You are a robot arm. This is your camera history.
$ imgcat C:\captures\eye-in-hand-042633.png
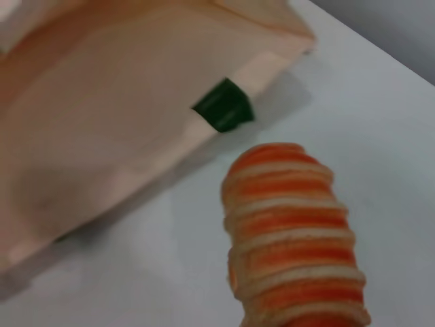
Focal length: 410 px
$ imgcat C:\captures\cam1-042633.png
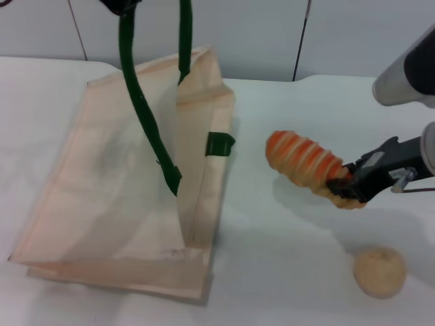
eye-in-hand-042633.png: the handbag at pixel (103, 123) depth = 337 millimeters.
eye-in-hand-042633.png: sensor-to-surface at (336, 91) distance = 395 millimeters.
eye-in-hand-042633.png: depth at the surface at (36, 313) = 278 millimeters.
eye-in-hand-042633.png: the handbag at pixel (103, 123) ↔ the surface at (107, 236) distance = 93 millimeters.
